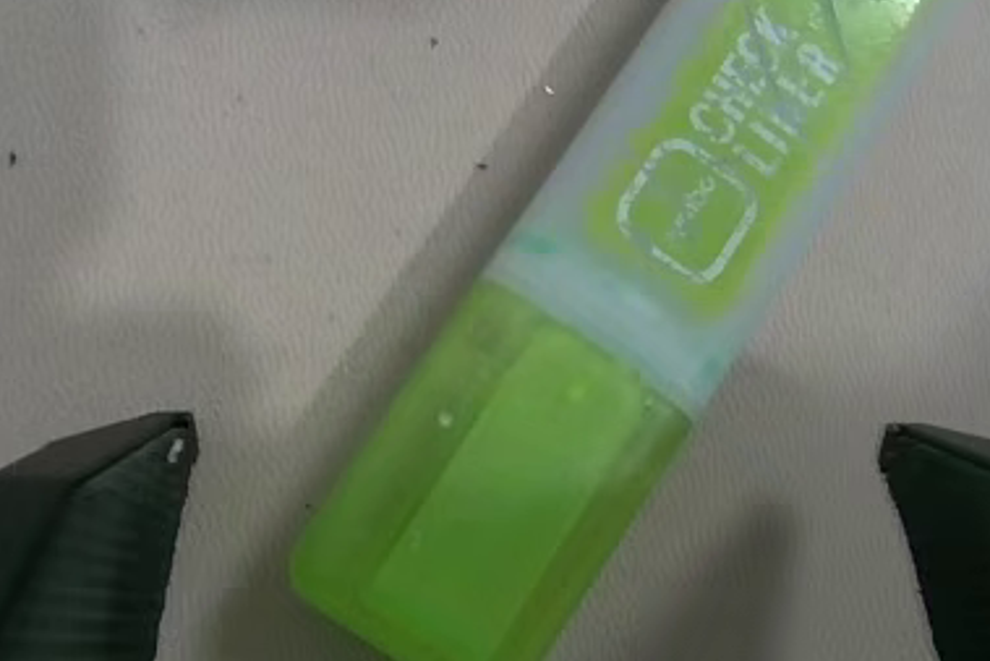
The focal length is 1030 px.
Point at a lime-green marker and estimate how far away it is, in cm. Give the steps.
Location: (521, 445)
Edges: (584, 129), (788, 265)
Span in pixels = sqrt((788 - 584)^2 + (265 - 129)^2) = 245 px
Real span ≈ 2.3 cm
Distance = focal length * real span / span in pixels = 1030 * 2.3 / 245 = 9.7 cm
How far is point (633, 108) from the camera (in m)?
0.10
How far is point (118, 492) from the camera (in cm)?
8.0
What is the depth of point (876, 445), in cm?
10.9
